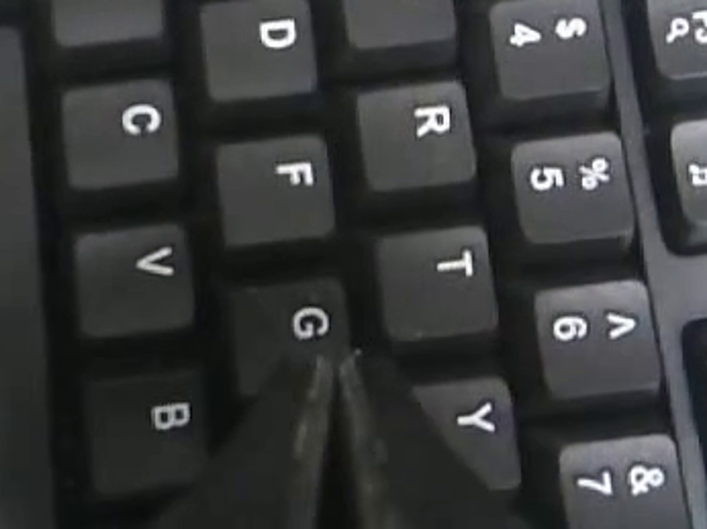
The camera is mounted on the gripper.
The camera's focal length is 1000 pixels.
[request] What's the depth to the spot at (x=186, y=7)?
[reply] Approximately 13 cm
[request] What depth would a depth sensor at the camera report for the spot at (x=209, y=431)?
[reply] Approximately 12 cm
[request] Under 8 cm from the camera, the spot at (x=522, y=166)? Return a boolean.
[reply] False
